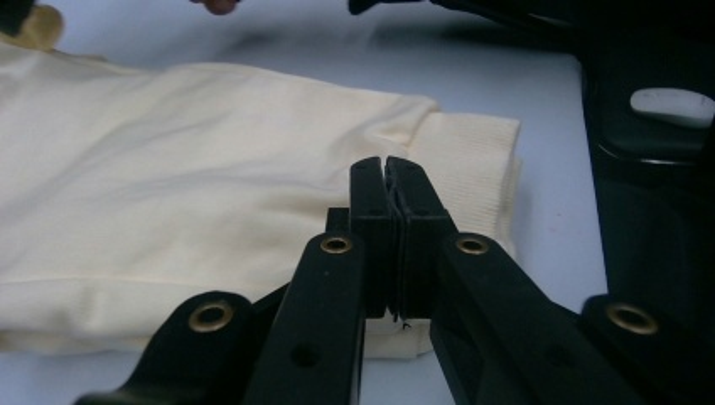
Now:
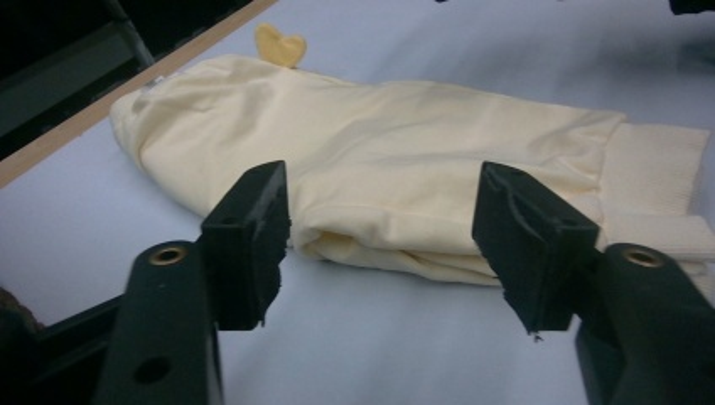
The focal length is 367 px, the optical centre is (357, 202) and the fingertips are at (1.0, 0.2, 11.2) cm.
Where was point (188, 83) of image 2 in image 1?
out of view
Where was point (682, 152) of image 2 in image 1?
[490, 151]
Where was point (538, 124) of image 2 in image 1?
[345, 116]
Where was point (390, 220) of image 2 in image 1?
[94, 296]
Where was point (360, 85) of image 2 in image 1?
[139, 72]
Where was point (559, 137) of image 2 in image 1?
[356, 137]
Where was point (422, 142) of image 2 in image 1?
[190, 155]
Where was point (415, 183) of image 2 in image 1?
[141, 229]
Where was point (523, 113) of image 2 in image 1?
[328, 103]
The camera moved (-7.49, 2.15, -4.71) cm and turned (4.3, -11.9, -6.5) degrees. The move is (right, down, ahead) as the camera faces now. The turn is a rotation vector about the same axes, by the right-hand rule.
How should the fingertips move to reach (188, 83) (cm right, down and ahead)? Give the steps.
In image 1: out of view, so can't triangulate
Depth by eye ≈ 27.5 cm
Right of the camera ≈ -12.8 cm
Down from the camera ≈ -9.0 cm
From the fingertips = (right, down, depth) - fingertips = (-12.8, -9.0, 27.5) - (1.0, 0.2, 11.2) = (-13.8, -9.2, 16.3) cm
Between the fingers? no
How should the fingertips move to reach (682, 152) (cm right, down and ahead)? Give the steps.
In image 1: (490, 151)
Lens distortion: small
Without the rotation = (490, 151) rotated by (-4.3, 11.9, 6.5) degrees = (587, 196)
Disparity in x = 587 - 682 = -95 px
Pixels from centre = 587 - 357 = 230 px
Depth = (focal length * move right - pixels from centre * move ahead) / disparity = (367 * (-7.49) - 230 * (-4.71)) / (-95) = (-2748.83 - (-1083.3)) / (-95) = -1665.53 / (-95) = 17.5 cm
Right of the camera = (x - centre x) * depth / focal length = (682 - 357) * 17.5 / 367 = 15.5 cm
Down from the camera = (y - centre y) * depth / focal length = (152 - 202) * 17.5 / 367 = -2.4 cm
From the fingertips = (right, down, depth) - fingertips = (15.5, -2.4, 17.5) - (1.0, 0.2, 11.2) = (14.5, -2.6, 6.3) cm
Between the fingers? no
